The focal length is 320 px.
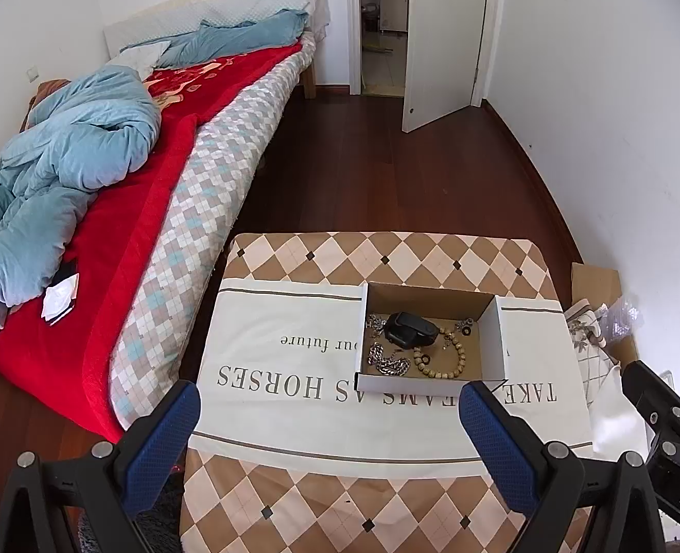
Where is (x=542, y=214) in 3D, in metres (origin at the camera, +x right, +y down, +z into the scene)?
(0.947, -0.296, 1.236)

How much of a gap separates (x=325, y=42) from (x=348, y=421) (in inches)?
83.21

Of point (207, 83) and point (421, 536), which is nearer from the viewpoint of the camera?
point (421, 536)

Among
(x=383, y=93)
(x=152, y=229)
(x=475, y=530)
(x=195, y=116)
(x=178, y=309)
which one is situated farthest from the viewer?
(x=383, y=93)

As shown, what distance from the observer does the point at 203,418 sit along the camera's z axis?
0.357 metres

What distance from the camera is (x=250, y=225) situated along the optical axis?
1.195 m

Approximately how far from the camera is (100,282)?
423 millimetres

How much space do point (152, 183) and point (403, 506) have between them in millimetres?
723

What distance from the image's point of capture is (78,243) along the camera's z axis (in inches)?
19.32

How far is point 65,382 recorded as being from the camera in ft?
1.104

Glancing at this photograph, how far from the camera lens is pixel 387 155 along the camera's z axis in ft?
4.805

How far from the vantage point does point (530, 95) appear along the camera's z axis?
4.051 feet

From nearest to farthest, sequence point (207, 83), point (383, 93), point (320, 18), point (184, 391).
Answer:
1. point (184, 391)
2. point (207, 83)
3. point (320, 18)
4. point (383, 93)

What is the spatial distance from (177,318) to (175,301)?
29 mm

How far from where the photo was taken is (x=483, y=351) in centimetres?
39.6

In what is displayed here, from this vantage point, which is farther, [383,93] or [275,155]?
[383,93]

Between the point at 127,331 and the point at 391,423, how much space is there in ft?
1.321

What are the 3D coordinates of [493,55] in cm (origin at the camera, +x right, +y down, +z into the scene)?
(103.0, -146.8, 153.2)

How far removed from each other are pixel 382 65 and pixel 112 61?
2.245m

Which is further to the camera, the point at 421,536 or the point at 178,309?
the point at 178,309

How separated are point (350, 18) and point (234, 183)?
1.632m

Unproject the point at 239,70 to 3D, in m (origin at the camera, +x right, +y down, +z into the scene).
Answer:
(-0.407, -0.862, 1.061)

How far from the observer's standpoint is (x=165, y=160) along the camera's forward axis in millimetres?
616
